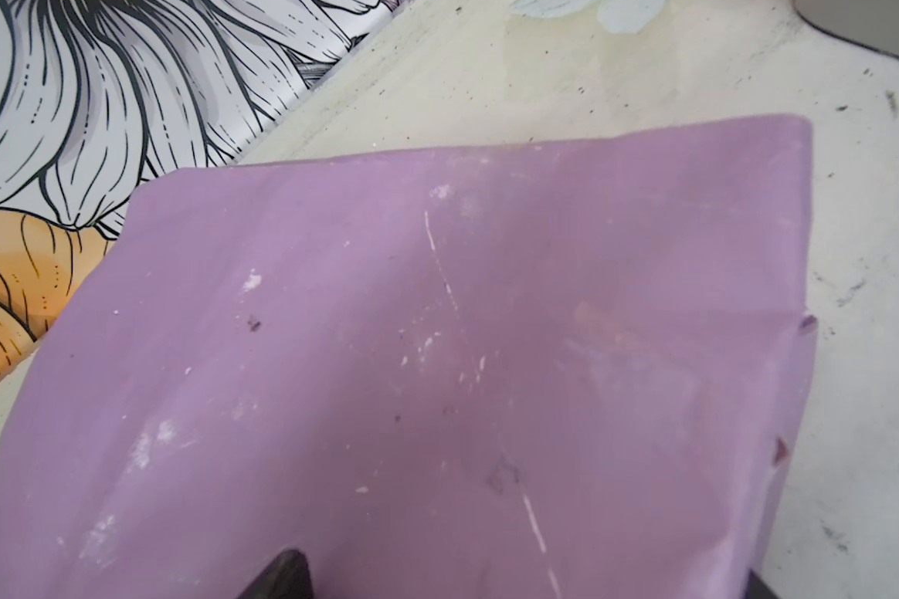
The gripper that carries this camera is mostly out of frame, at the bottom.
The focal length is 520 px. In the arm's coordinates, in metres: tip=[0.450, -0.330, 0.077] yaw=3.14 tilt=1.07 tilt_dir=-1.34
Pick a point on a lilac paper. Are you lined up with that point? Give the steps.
Lilac paper: pixel (458, 369)
Where the gripper would land if lowered straight down: (505, 587)
Gap right in the picture ~ -0.004 m
Gap up in the picture ~ 0.036 m
Picture right, in the arm's axes = (cos(yaw), sin(yaw)) = (cos(3.14), sin(3.14)) = (-1.000, 0.002)
Picture up, in the arm's axes = (-sin(yaw), cos(yaw)) = (-0.002, -1.000)
Move = gap right * picture right + gap up * picture up = -0.004 * (-1.000, 0.002) + 0.036 * (-0.002, -1.000) = (0.004, -0.036) m
Goal = tip + move = (0.450, -0.330) + (0.004, -0.036) = (0.454, -0.366) m
Length of the move = sqrt(0.004**2 + (-0.036)**2) = 0.036 m
Lined up (within 0.02 m)? 0.036 >= 0.02, so no
